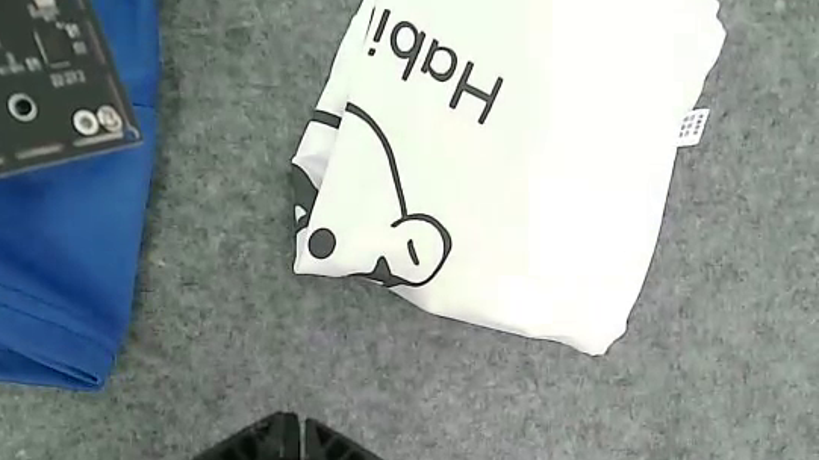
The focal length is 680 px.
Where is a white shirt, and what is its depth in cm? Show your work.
Pixel: (515, 156)
Opposite edges: (331, 71), (670, 172)
Size in the image = √((670 − 331)² + (172 − 71)²) = 354 px
Actual size ≈ 14.0 cm
Distance = focal length × actual size / size in the image = 680 × 14.0 / 354 = 26.9 cm
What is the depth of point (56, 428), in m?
0.25
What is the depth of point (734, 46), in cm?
31.0
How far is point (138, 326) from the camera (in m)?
0.26
